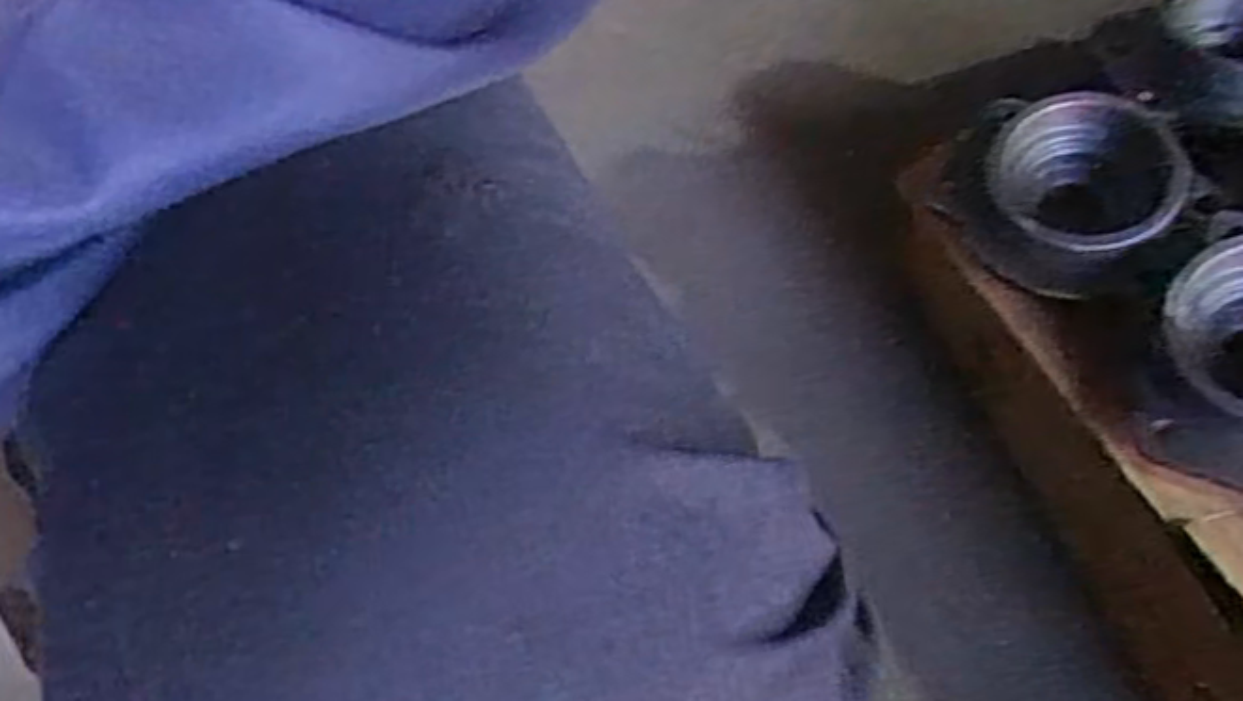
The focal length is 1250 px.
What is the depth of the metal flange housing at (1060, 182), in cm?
60.8
